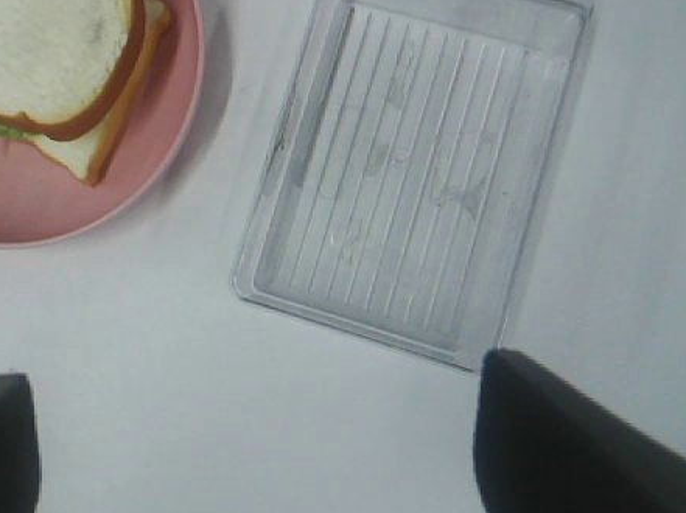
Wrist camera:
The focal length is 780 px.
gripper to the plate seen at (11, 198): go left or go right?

left

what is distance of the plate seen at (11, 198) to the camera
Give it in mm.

440

